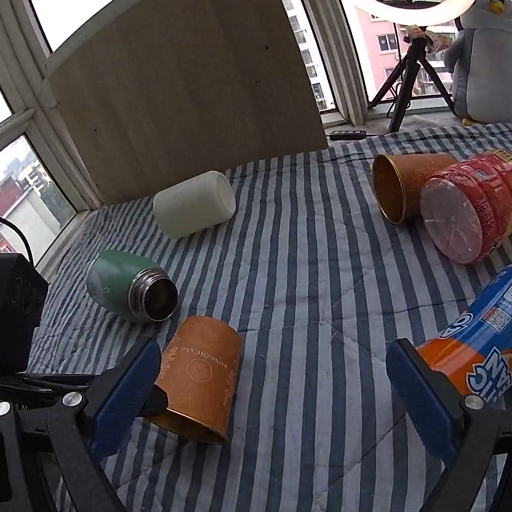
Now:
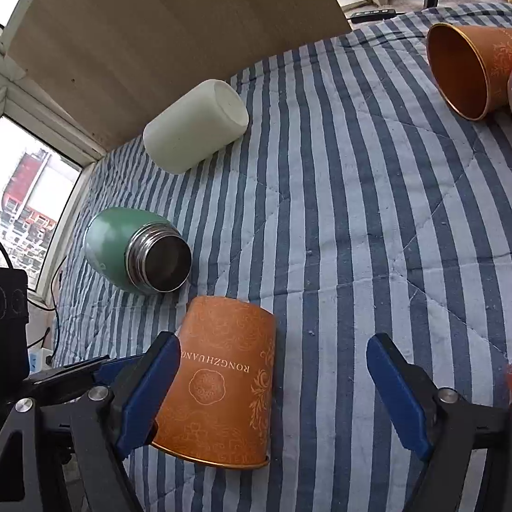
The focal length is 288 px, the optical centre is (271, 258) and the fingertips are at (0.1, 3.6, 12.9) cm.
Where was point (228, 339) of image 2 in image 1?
[216, 344]
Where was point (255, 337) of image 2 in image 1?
[232, 348]
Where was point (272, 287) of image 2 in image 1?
[236, 326]
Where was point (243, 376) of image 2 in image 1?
[223, 370]
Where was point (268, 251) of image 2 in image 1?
[236, 303]
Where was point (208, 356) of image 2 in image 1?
[202, 352]
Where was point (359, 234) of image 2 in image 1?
[302, 296]
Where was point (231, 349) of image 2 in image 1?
[217, 350]
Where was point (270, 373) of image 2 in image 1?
[230, 375]
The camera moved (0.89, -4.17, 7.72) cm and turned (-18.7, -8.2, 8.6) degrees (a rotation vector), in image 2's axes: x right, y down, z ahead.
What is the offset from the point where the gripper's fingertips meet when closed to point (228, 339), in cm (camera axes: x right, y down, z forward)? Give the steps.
Match in image 1: (216, 344)
Lens distortion: small
Corrected for the turn = (216, 344) rotated by (18.7, 8.2, -8.6) degrees = (265, 251)
Parallax in y = 251 - 339 = -88 px
Pixels from centre = 251 - 258 = -7 px
Depth = (focal length · move down - pixels from centre · move ahead) / parallax = (288 · (-4.17) - (-7) · 7.72) / (-88) = (-1200.96 - (-54.04)) / (-88) = -1146.92 / (-88) = 13.0 cm
Right of the camera = (x - centre x) · depth / focal length = (228 - 271) · 13.0 / 288 = -1.9 cm
Down from the camera = (y - centre y) · depth / focal length = (339 - 258) · 13.0 / 288 = 3.7 cm
Offset = (right, down, depth) - fingertips = (-1.9, 3.7, 13.0) - (0.1, 3.6, 12.9) = (-2.0, 0.1, 0.1) cm
Between the fingers? maybe
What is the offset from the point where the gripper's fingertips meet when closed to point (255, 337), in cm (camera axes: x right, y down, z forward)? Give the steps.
Match in image 1: (232, 348)
Lens distortion: small
Corrected for the turn = (232, 348) rotated by (18.7, 8.2, -8.6) degrees = (281, 253)
Parallax in y = 253 - 337 = -84 px
Pixels from centre = 253 - 258 = -5 px
Depth = (focal length · move down - pixels from centre · move ahead) / parallax = (288 · (-4.17) - (-5) · 7.72) / (-84) = (-1200.96 - (-38.6)) / (-84) = -1162.36 / (-84) = 13.8 cm
Right of the camera = (x - centre x) · depth / focal length = (255 - 271) · 13.8 / 288 = -0.8 cm
Down from the camera = (y - centre y) · depth / focal length = (337 - 258) · 13.8 / 288 = 3.8 cm
Offset = (right, down, depth) - fingertips = (-0.8, 3.8, 13.8) - (0.1, 3.6, 12.9) = (-0.9, 0.2, 0.9) cm
Between the fingers? maybe
